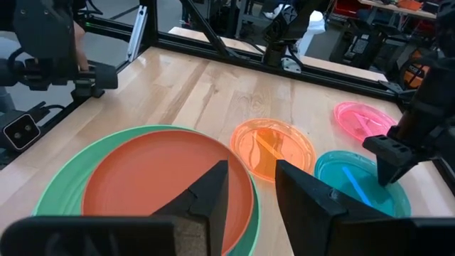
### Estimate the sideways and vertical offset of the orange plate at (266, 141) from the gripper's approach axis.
0.061m to the right and 0.122m down

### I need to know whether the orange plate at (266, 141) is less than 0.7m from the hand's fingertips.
yes

